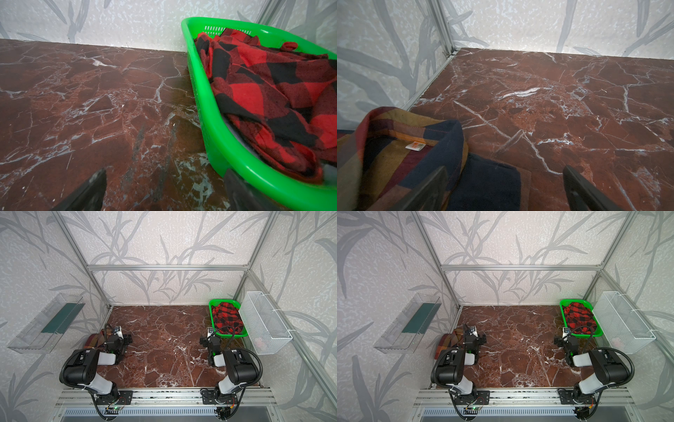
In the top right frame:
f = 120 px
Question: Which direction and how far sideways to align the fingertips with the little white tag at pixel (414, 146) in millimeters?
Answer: 120 millimetres left

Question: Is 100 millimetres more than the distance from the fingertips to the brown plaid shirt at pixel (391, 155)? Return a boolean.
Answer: false

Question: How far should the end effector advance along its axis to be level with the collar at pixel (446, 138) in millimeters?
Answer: 48 millimetres

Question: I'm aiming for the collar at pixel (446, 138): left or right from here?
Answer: left

